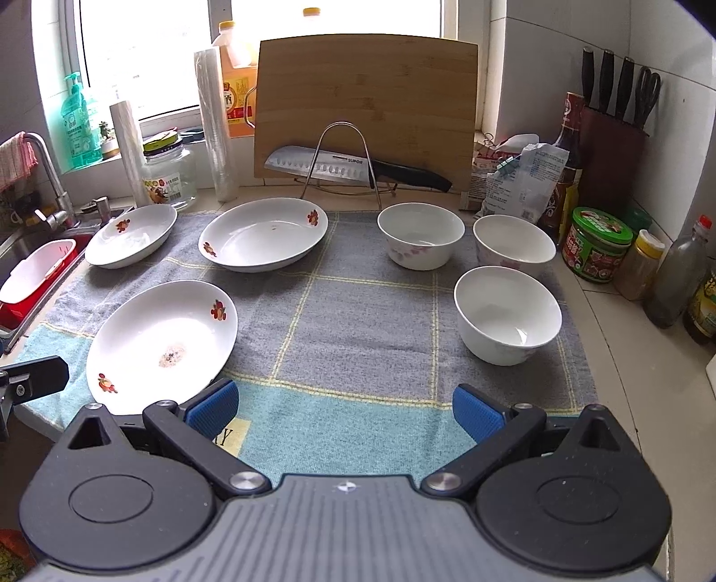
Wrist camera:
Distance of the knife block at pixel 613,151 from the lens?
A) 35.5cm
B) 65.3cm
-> A) 35.5cm
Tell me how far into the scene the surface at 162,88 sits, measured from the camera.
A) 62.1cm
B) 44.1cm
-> A) 62.1cm
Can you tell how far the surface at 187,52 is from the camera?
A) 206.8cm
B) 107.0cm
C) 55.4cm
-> C) 55.4cm
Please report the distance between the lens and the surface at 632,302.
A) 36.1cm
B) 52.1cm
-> A) 36.1cm
